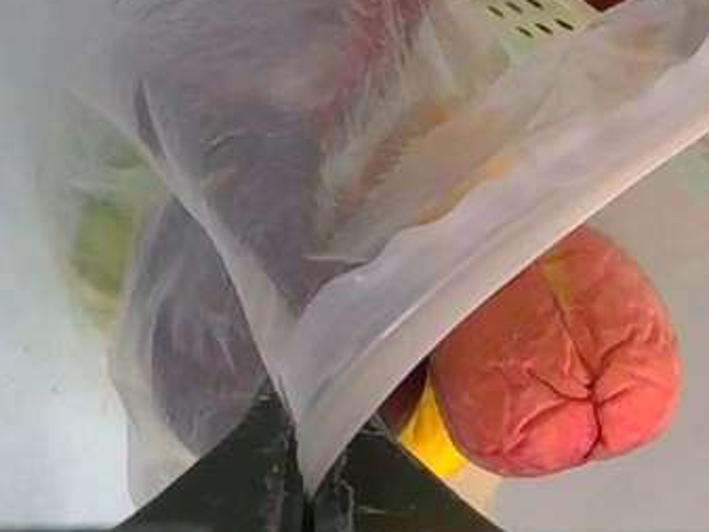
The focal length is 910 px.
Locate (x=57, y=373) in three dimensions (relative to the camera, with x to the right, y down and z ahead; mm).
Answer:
(-113, 41, 341)

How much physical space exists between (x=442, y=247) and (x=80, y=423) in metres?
0.27

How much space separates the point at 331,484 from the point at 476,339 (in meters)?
0.13

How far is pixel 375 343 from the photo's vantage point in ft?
0.34

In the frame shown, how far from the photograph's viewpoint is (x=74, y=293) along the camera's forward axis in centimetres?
34.0

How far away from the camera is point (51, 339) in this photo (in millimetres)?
339

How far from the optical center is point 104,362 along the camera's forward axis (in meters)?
0.35

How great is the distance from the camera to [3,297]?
1.087 ft

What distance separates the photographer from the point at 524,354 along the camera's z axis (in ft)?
0.70

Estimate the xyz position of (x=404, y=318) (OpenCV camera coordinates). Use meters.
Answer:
(0.006, 0.006, 0.103)

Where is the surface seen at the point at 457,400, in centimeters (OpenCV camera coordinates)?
(2.5, 3.2, 22.0)

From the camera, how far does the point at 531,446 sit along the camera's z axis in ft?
0.70

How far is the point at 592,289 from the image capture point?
21.8cm

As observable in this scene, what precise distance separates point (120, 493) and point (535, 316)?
0.21 m

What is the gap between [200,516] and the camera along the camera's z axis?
83 millimetres
